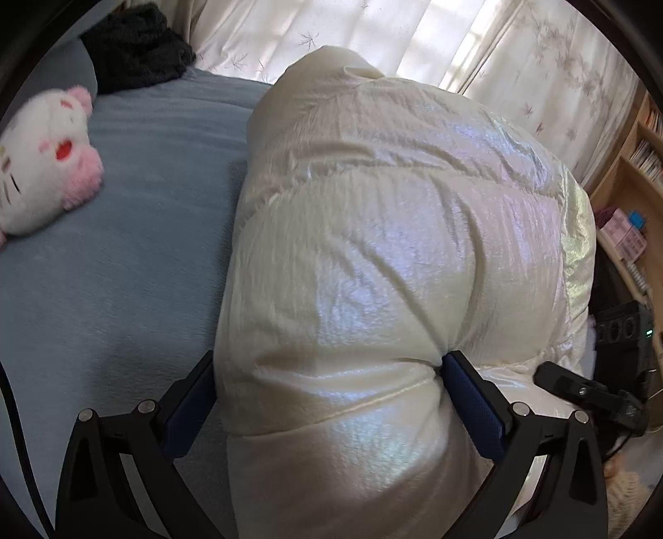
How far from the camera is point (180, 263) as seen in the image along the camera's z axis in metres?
0.19

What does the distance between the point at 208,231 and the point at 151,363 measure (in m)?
0.13

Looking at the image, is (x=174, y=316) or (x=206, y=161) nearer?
(x=174, y=316)

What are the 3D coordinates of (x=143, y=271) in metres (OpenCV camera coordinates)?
(-0.154, -0.008, 0.174)

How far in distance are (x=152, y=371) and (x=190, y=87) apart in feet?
2.45

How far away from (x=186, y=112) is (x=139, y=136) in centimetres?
14.2

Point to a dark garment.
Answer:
(132, 45)

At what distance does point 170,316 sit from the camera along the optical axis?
165mm

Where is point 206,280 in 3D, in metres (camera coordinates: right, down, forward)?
(-0.099, -0.001, 0.193)

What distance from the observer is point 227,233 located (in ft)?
0.75

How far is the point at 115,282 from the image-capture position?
6.19 inches

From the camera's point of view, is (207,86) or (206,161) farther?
(207,86)

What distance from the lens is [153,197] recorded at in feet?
0.73

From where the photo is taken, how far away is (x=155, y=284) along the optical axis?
173 mm

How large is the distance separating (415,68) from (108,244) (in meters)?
1.01

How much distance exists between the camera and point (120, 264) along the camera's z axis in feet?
0.55

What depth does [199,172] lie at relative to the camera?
272mm

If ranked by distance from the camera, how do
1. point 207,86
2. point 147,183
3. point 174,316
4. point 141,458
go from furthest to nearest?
point 207,86, point 147,183, point 174,316, point 141,458

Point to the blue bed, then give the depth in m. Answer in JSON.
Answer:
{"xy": [137, 257], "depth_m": 0.178}
